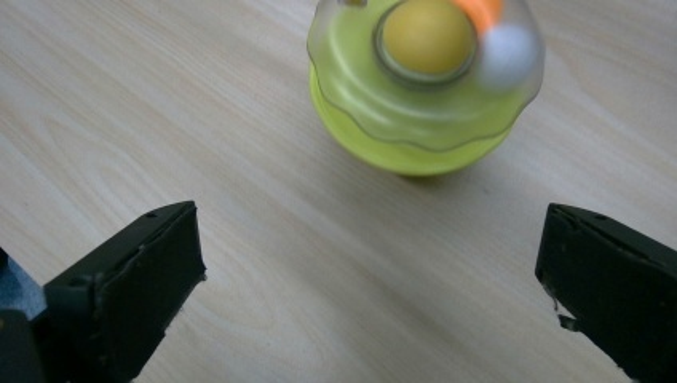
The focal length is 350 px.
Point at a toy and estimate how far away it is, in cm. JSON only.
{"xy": [427, 67], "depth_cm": 11.5}
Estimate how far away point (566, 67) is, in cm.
17.2
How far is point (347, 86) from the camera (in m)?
0.120
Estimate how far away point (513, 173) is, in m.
0.164
